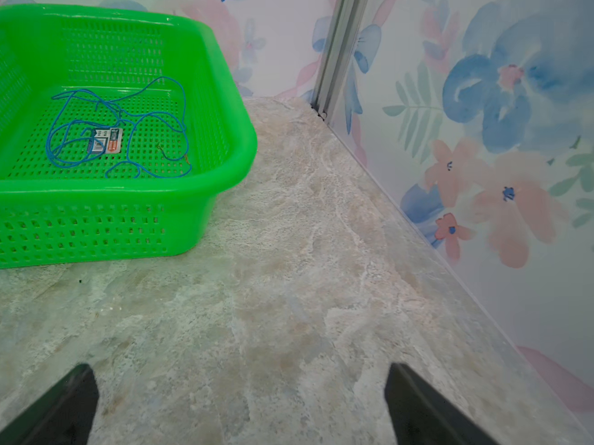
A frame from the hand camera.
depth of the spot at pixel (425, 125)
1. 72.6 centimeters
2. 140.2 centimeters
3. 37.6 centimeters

3.

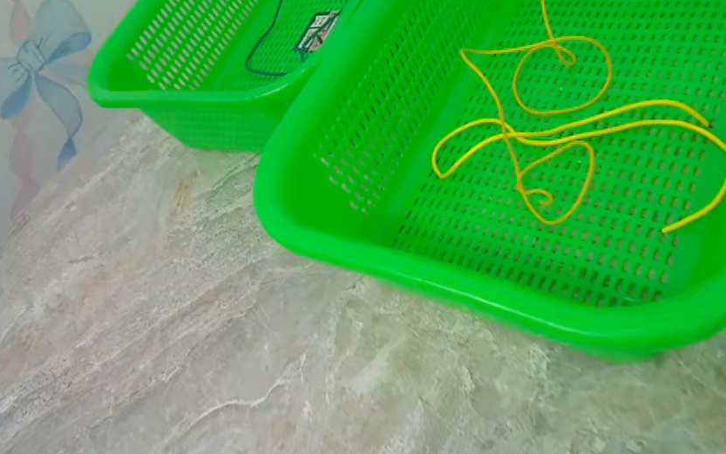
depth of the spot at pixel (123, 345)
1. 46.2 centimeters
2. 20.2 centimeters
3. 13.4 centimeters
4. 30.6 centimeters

1.

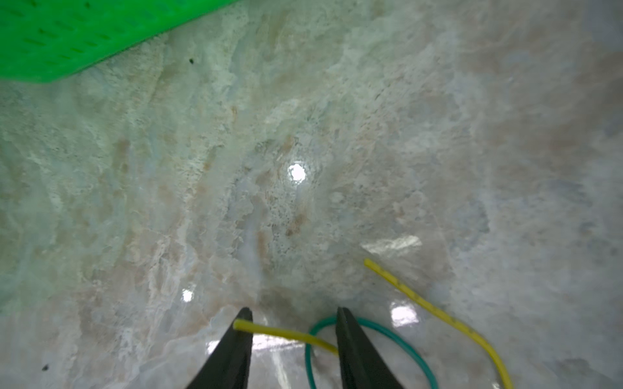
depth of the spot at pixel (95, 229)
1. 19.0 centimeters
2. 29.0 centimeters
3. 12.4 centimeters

3.

